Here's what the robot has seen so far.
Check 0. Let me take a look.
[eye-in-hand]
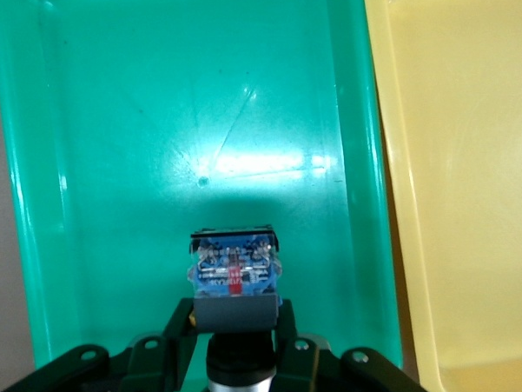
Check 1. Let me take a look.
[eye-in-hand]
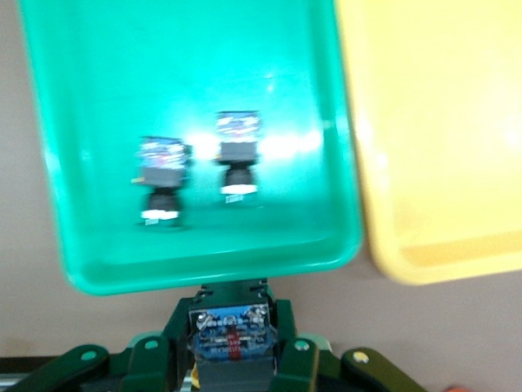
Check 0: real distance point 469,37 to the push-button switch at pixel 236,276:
25.1 centimeters
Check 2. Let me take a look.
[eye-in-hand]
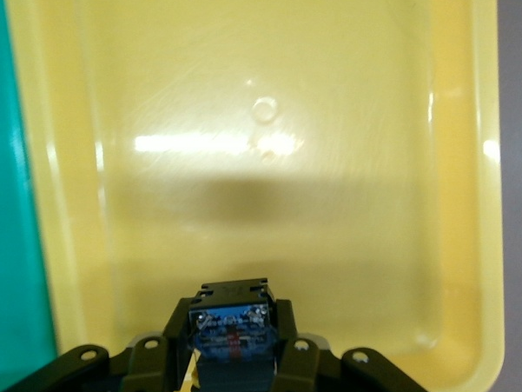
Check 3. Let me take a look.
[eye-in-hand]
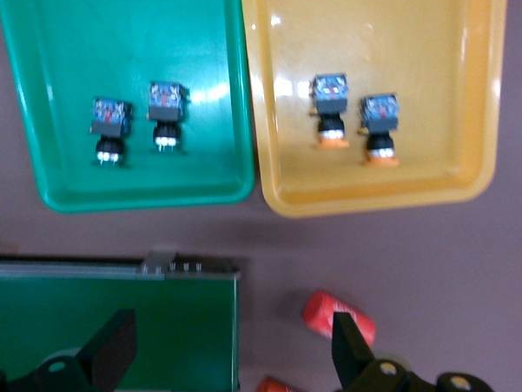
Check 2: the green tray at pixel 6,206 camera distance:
20.9 centimeters
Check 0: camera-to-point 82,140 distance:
24.5 centimeters
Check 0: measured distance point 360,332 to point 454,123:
17.2 centimeters
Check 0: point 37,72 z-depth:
23.8 centimeters
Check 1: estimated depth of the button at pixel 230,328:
13.7 centimeters
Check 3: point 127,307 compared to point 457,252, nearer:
point 127,307
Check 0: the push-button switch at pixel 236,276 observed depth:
13.3 centimeters
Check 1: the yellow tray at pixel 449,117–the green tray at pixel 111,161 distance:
30.0 centimeters
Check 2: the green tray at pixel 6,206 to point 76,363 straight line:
15.4 centimeters
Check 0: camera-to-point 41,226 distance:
23.1 centimeters
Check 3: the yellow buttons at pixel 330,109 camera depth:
36.1 centimeters
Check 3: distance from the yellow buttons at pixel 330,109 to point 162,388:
37.6 centimeters
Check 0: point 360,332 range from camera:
25.3 centimeters
